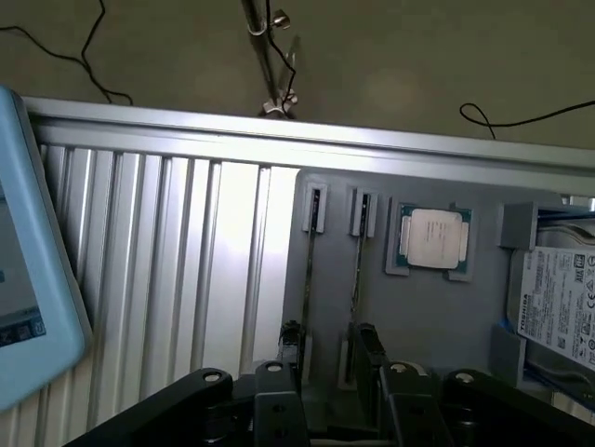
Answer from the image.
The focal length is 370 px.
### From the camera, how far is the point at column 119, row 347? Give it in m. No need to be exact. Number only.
0.29

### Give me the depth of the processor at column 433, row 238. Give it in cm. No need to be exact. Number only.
26

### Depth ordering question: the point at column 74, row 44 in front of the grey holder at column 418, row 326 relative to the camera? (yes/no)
No

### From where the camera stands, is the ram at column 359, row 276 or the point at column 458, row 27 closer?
ram at column 359, row 276

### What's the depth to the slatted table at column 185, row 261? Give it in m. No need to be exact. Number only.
0.29

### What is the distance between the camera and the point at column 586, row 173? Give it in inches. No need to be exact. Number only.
11

